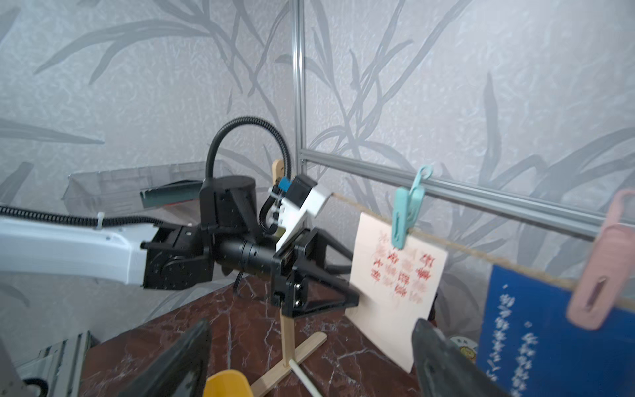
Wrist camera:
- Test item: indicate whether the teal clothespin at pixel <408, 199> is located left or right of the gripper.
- My answer: right.
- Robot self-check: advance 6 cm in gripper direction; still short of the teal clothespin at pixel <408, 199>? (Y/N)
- Y
